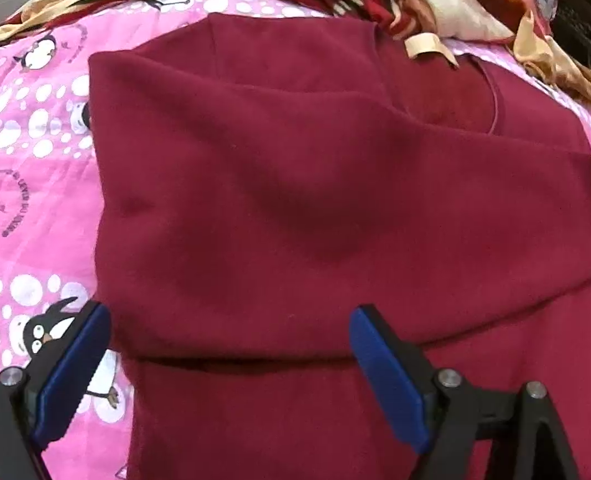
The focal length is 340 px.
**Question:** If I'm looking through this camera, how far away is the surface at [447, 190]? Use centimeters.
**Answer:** Its depth is about 17.7 cm.

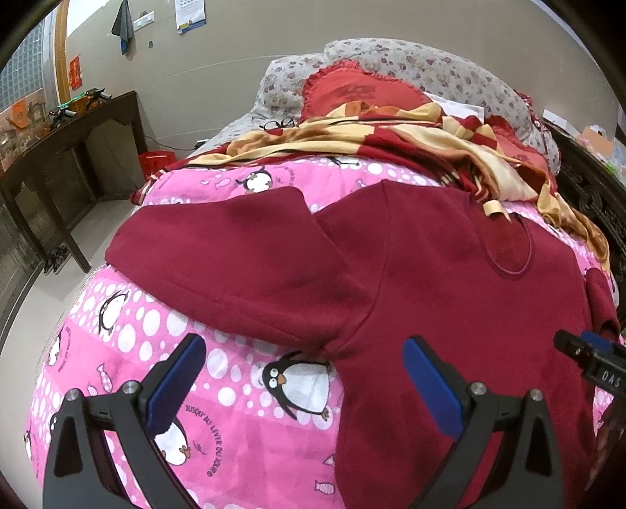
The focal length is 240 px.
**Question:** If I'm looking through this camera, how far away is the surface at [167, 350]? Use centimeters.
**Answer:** Its depth is about 15.9 cm.

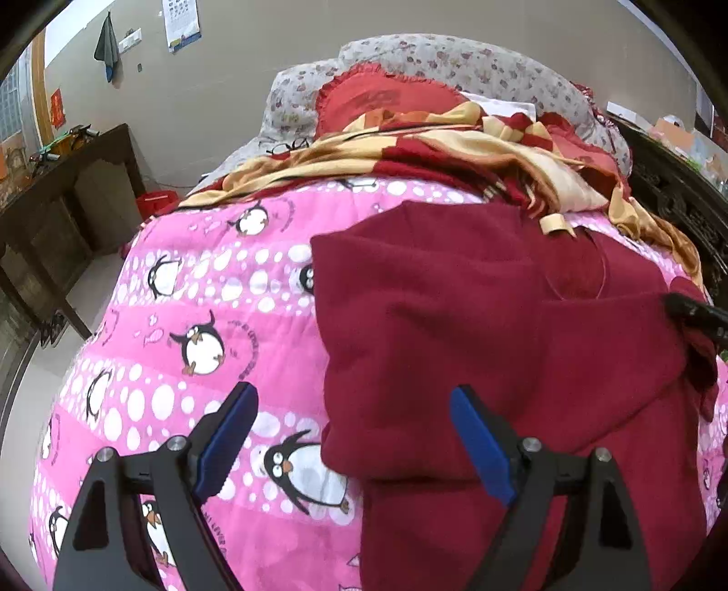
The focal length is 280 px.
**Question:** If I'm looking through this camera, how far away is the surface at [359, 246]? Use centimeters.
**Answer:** Its depth is about 16.9 cm.

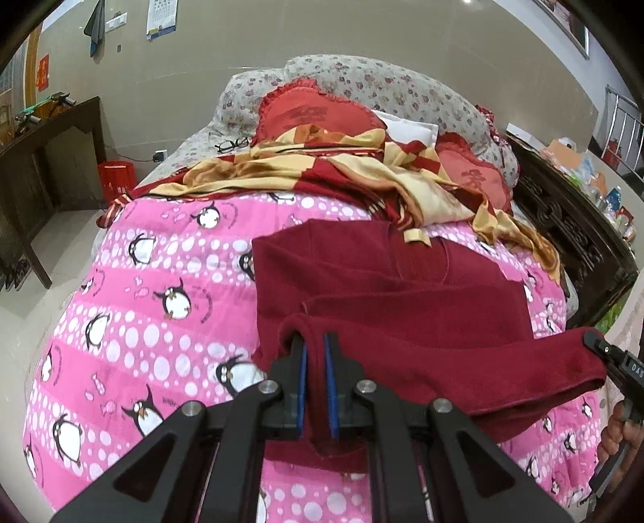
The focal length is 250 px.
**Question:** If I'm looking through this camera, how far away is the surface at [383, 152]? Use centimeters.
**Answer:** Its depth is about 48.3 cm.

